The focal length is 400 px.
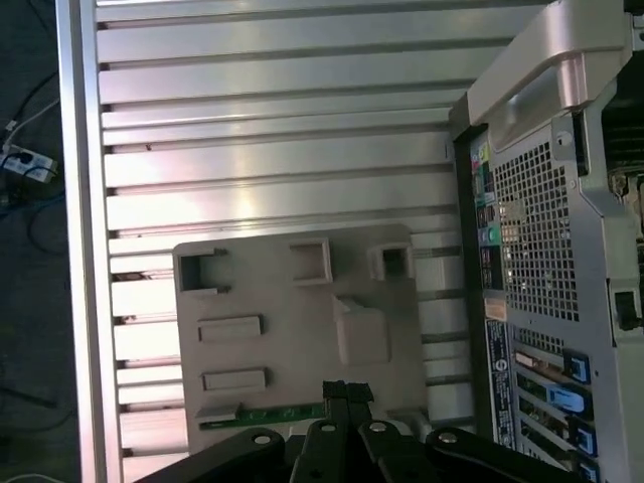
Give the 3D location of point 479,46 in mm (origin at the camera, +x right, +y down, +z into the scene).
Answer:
(152, -192, 378)

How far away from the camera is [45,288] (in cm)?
116.2

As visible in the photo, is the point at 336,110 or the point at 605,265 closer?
the point at 605,265

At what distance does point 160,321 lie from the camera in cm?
36.3

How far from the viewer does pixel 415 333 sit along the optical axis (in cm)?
36.2

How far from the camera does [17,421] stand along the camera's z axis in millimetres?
1145

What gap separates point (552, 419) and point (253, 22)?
42.0 cm

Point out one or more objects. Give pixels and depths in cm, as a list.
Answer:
- grey tray (293, 312): 35.7 cm
- ribbed metal table (282, 121): 37.2 cm

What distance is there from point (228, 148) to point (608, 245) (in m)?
0.301

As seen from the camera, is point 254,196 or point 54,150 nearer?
point 254,196

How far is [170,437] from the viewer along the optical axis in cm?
35.9

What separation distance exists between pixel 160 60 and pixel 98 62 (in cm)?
5.9

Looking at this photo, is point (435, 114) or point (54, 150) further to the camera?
point (54, 150)

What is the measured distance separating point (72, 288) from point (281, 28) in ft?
1.015

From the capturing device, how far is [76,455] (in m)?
1.151

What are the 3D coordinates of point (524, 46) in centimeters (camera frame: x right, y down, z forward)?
(12.2, -12.0, 23.6)

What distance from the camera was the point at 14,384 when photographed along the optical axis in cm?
114.7

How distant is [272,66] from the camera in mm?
373
